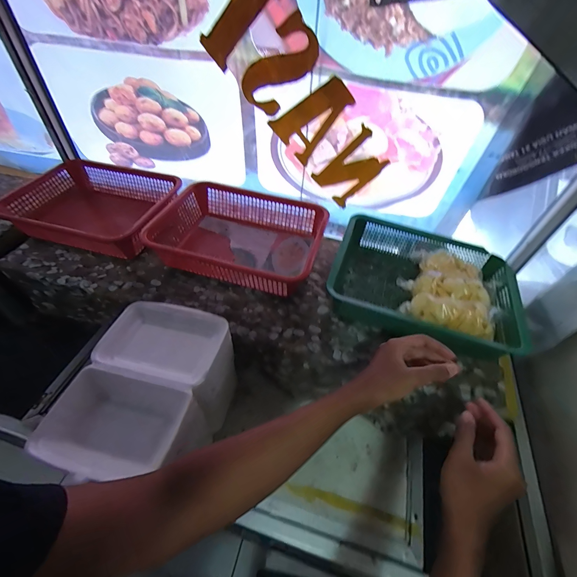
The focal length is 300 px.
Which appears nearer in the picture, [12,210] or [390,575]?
[390,575]

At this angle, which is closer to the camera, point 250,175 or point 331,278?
point 331,278

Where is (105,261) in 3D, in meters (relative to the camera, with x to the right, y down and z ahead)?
(-0.398, -0.060, 0.654)

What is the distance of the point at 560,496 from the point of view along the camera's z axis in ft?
1.527

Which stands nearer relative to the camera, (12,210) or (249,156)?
(12,210)

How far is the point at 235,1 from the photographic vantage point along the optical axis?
1.557ft

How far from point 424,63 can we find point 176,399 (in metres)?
0.773

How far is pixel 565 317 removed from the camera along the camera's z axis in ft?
1.633

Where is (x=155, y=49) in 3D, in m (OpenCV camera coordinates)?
(-0.303, -0.543, 0.684)

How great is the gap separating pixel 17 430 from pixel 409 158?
3.604 ft

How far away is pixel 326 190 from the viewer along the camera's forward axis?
0.952 m

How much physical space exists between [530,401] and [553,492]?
13.8 centimetres

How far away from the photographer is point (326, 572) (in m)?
1.090

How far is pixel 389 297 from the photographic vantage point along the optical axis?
655 millimetres

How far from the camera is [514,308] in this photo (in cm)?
54.4

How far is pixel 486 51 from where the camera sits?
574 millimetres

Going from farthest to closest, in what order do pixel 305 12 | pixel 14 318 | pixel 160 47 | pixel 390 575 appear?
pixel 14 318 > pixel 160 47 > pixel 305 12 > pixel 390 575

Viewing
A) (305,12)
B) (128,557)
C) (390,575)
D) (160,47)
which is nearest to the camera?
(128,557)

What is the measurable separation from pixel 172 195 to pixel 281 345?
1.446 ft

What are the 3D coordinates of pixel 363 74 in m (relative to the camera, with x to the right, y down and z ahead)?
(0.160, -0.455, 0.638)

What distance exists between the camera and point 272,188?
97.0cm

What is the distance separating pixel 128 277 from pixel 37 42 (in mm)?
654

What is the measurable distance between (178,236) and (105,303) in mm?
211
